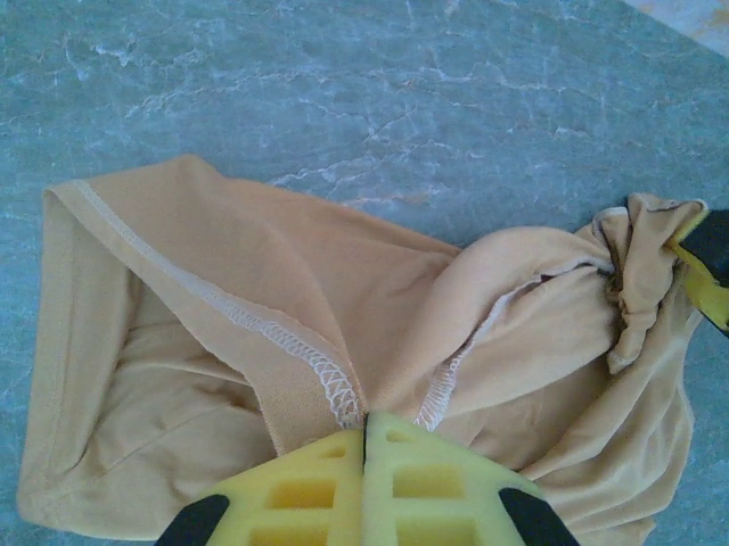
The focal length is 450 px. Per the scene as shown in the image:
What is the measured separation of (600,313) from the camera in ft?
1.174

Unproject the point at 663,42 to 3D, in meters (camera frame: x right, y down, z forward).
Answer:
(0.301, -0.229, 0.438)

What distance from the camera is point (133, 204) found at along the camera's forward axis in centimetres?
23.2

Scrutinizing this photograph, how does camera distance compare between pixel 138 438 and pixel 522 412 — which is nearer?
pixel 138 438

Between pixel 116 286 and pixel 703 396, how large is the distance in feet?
1.666

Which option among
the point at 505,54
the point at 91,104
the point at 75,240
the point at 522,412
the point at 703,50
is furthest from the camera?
the point at 703,50

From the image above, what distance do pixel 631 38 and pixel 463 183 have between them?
249 millimetres

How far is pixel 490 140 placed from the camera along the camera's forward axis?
0.360 m

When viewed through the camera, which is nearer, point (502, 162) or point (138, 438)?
point (138, 438)

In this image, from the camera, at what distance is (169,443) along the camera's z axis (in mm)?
259

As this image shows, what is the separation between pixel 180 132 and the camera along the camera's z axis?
281 millimetres

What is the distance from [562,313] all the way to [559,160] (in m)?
0.136

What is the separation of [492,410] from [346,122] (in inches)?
9.23

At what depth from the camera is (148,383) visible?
0.260 metres

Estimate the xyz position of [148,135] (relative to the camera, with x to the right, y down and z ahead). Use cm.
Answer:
(-13.0, -8.6, 27.5)

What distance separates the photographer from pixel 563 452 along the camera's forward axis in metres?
0.328

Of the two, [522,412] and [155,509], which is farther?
[522,412]

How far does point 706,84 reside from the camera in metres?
0.456

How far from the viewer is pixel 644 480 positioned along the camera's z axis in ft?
1.137

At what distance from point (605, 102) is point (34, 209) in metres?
0.454

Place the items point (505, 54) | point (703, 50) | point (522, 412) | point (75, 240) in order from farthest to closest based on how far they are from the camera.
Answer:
point (703, 50), point (505, 54), point (522, 412), point (75, 240)

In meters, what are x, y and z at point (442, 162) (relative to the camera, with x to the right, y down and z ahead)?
(0.064, -0.086, 0.344)

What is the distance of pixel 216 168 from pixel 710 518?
52.8 cm
